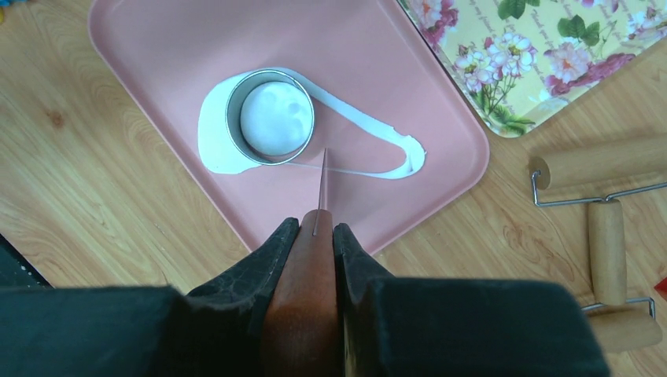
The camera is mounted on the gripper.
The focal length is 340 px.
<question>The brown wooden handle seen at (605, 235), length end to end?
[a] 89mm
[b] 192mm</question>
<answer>a</answer>
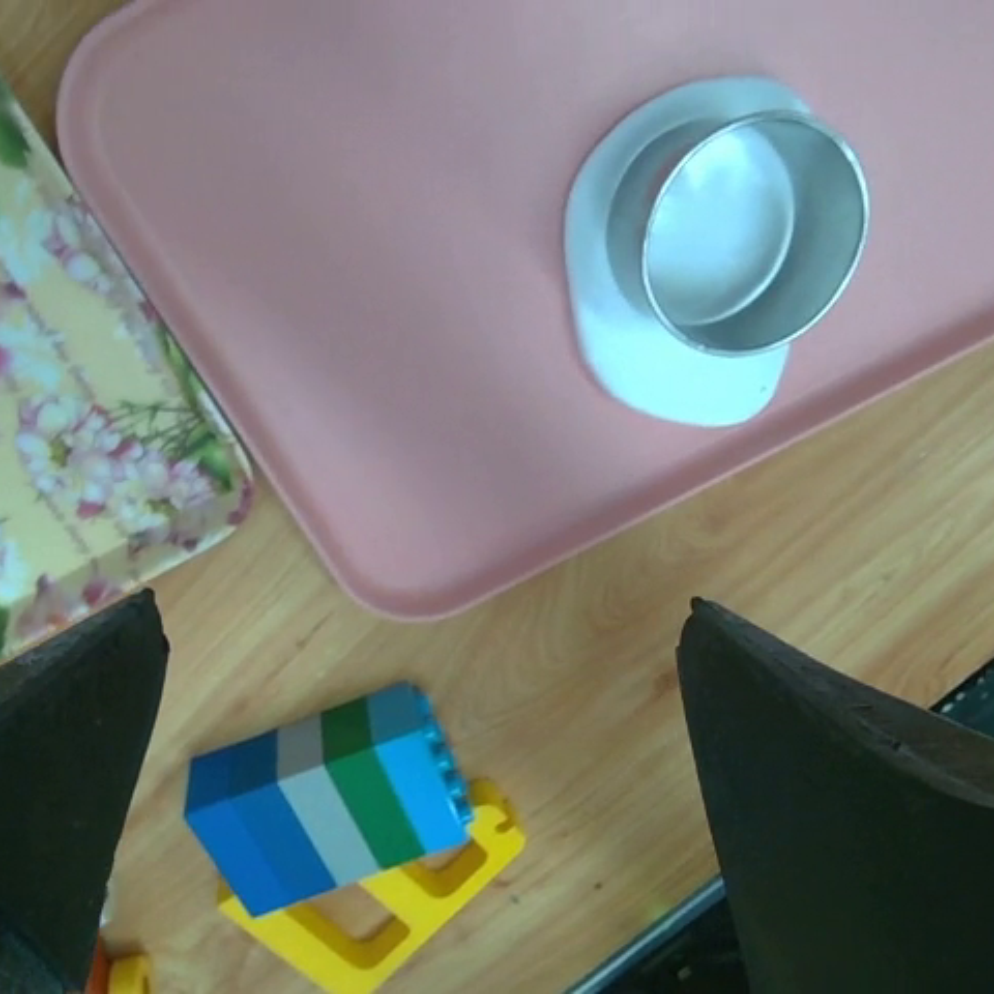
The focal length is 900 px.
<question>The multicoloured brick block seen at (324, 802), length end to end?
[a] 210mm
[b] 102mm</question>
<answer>b</answer>
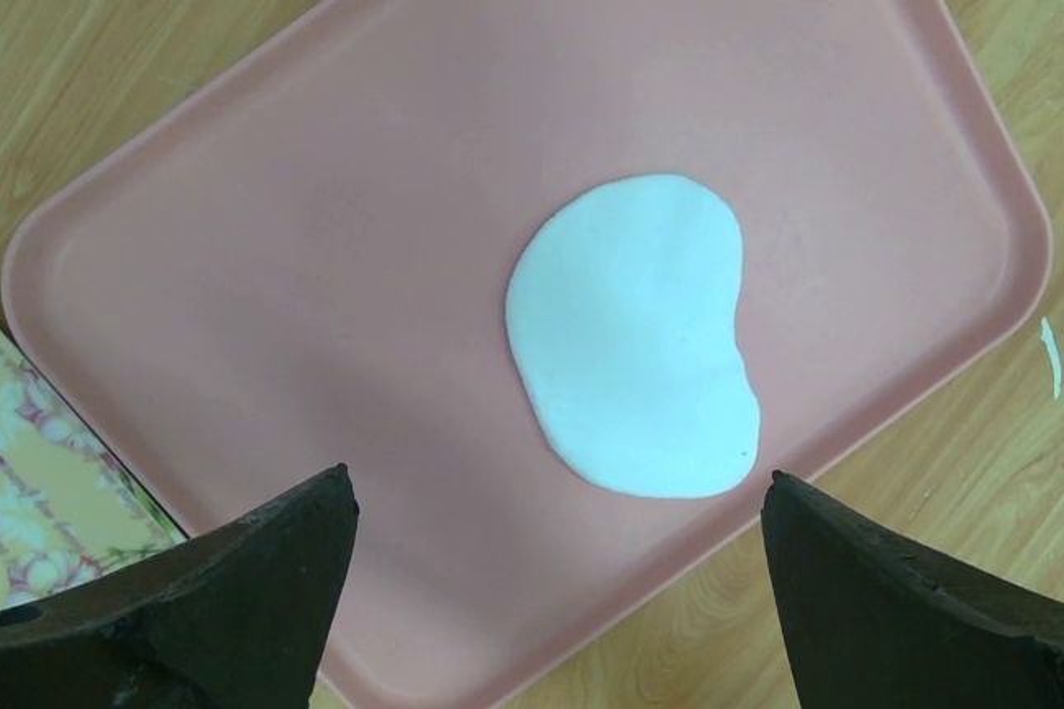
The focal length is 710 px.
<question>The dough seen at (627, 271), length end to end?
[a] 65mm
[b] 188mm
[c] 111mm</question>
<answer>c</answer>
